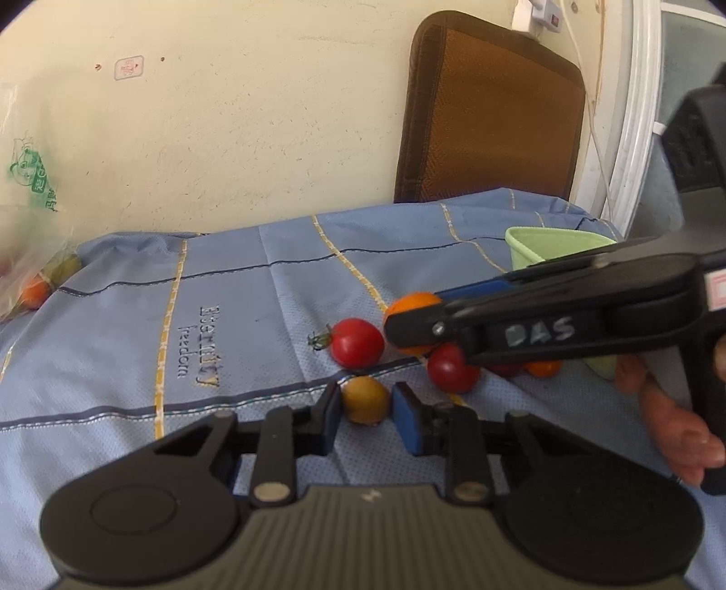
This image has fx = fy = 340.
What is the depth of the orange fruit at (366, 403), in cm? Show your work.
Physical span ≈ 2.2 cm
Opposite edges: (366, 376), (366, 425)
Span in pixels = 425 − 376 = 49 px
Distance = focal length × physical span ÷ span in pixels = 340 × 2.2 ÷ 49 = 15.3 cm
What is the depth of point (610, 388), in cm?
18.2
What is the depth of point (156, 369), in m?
0.172
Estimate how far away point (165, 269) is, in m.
0.287
